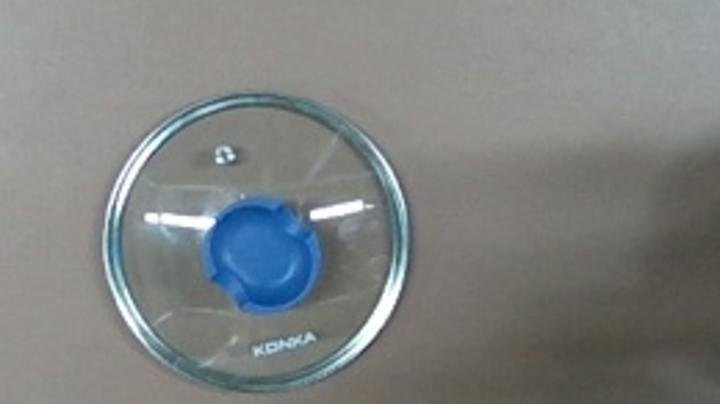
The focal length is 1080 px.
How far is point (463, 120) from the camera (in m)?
0.615
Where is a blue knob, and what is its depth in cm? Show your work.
Position in the image: (258, 250)
Edges: (220, 213), (305, 297)
Span in pixels = sqrt((305 - 220)**2 + (297 - 213)**2) = 120 px
Real span ~ 6.3 cm
Depth = focal length * real span / span in pixels = 1080 * 6.3 / 120 = 56.7 cm
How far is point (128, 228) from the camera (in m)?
0.613
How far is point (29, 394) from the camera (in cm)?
62.3
